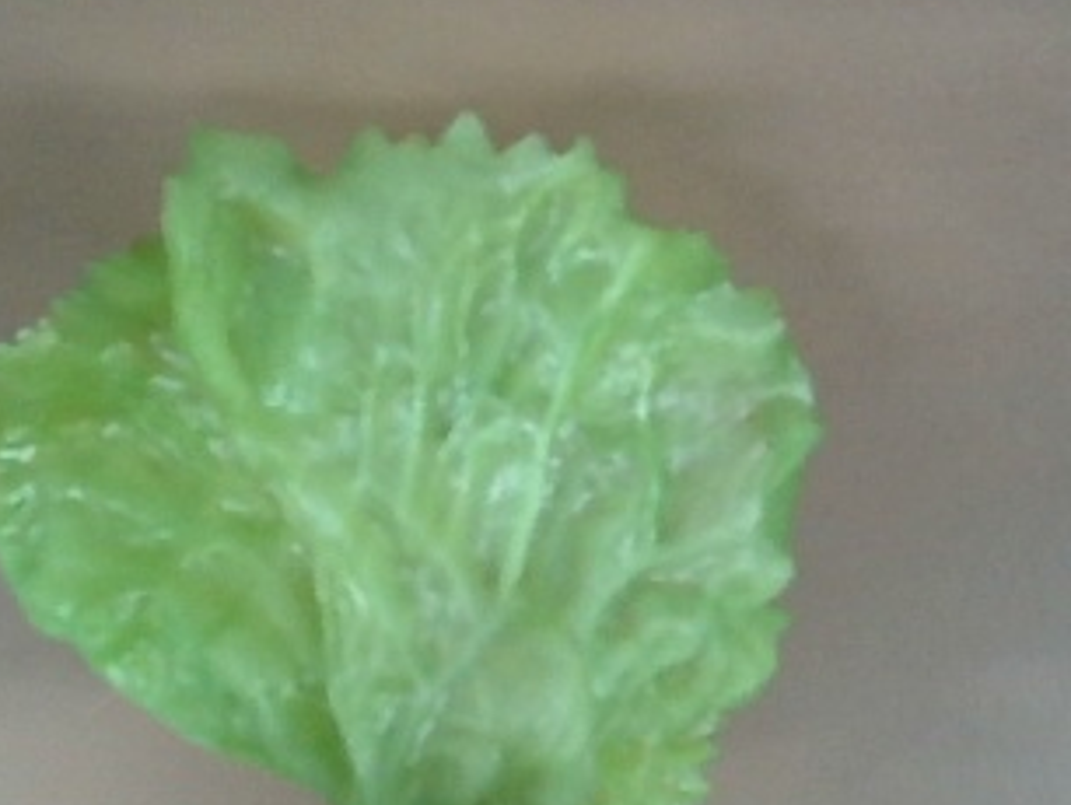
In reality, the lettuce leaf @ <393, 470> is 8 cm wide.
